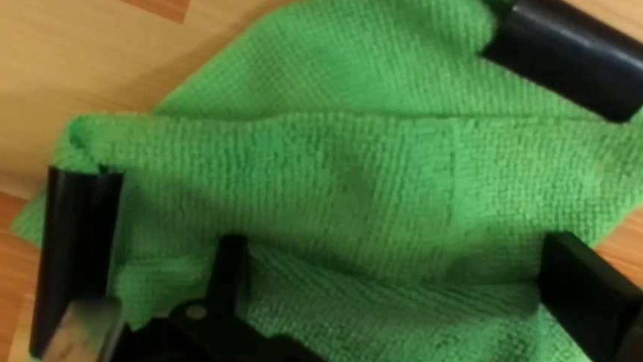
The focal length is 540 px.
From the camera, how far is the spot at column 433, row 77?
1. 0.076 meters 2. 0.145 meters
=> 2
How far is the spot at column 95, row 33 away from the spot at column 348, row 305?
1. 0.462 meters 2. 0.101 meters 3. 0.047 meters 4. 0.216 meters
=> 2
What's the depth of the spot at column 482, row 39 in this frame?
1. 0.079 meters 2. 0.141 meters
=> 2
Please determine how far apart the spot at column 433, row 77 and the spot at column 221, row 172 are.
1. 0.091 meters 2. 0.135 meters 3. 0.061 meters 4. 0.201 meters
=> 3
